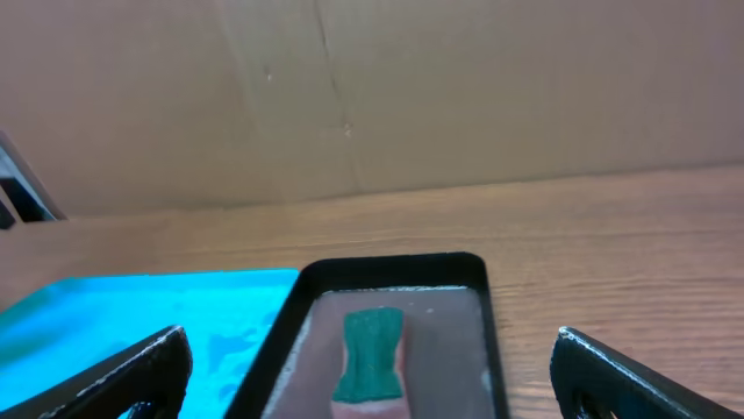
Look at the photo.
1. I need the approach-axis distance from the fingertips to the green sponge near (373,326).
176 millimetres
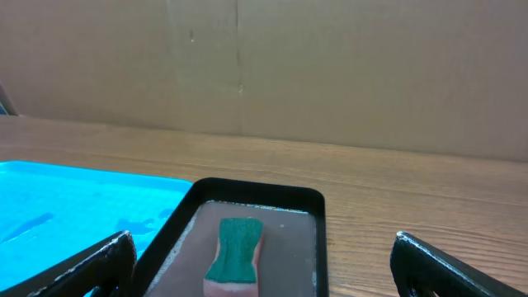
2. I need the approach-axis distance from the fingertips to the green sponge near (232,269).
123 millimetres
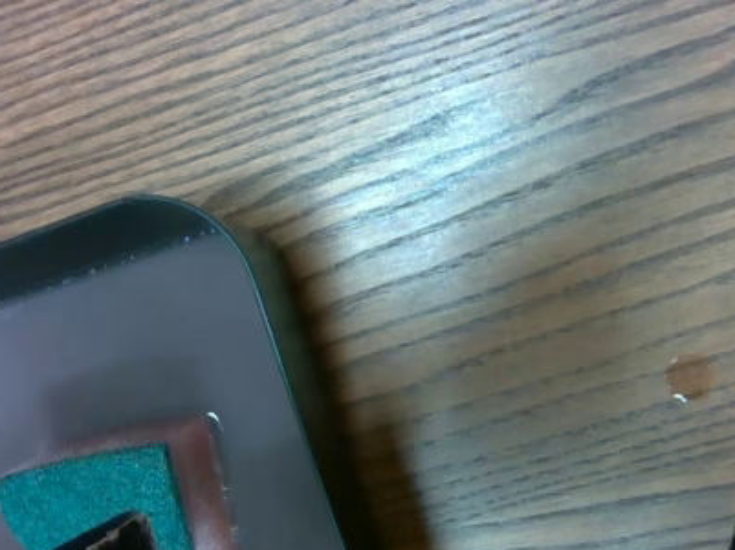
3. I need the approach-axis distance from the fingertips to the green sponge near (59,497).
67 millimetres
